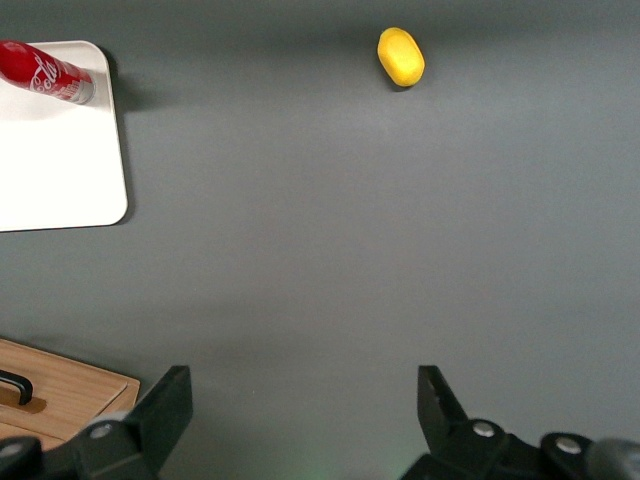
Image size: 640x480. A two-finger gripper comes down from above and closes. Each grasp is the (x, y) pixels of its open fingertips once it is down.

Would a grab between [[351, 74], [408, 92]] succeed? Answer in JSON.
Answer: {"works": false, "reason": "slips"}

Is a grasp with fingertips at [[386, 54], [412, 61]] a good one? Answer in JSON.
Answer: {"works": false, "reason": "too_narrow"}

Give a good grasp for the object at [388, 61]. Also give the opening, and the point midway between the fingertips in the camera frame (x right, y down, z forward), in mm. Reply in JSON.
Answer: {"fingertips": [[377, 74], [420, 45]], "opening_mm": 74, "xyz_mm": [110, -267, 566]}

